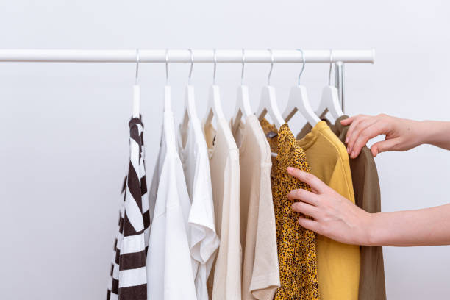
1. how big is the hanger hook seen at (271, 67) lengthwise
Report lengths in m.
Somewhere around 0.07 metres.
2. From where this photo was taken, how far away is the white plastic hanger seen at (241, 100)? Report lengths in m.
1.24 metres from the camera.
